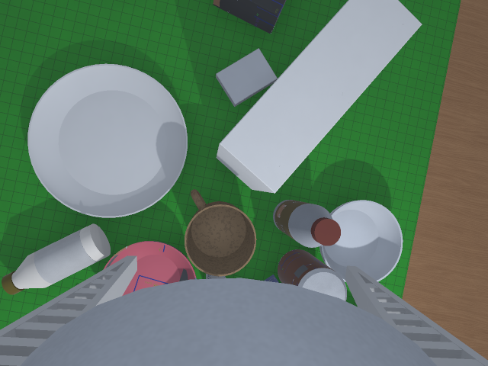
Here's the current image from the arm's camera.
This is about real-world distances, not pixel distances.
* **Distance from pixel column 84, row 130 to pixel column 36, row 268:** 20.5 centimeters
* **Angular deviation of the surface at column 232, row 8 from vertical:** 0 degrees
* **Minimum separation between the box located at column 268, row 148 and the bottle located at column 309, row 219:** 4.8 centimeters
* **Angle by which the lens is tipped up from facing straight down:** 6 degrees
